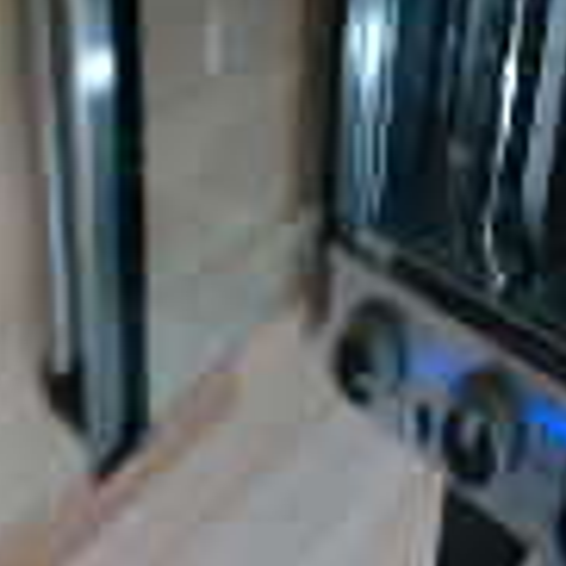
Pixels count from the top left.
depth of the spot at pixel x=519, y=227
40.2 centimeters
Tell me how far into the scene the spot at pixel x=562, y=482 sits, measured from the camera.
38.1 centimeters
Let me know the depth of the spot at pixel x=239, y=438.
44.4 centimeters
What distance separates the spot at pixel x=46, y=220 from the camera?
28.6 centimeters
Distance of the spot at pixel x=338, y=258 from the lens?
43.9 centimeters
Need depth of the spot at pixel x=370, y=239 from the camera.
43.0 centimeters
